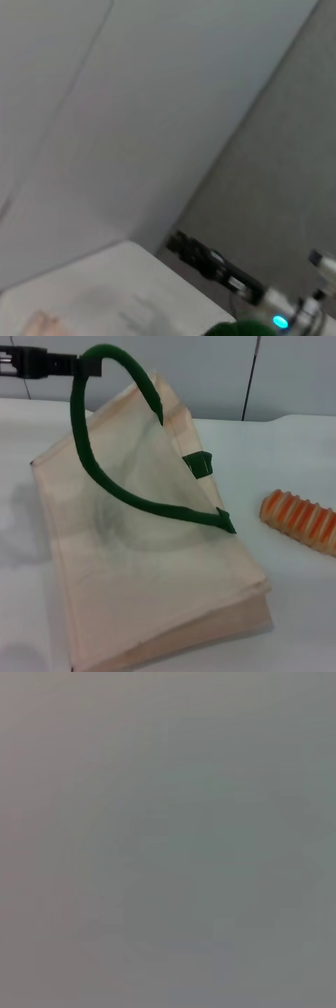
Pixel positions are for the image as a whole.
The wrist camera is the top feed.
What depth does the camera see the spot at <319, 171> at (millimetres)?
1068
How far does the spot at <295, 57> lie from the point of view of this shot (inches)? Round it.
41
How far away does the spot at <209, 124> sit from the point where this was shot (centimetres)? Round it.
90
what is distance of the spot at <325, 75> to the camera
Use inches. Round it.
41
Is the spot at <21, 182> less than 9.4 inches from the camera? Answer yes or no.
no
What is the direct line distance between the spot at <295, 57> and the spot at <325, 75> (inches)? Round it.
3
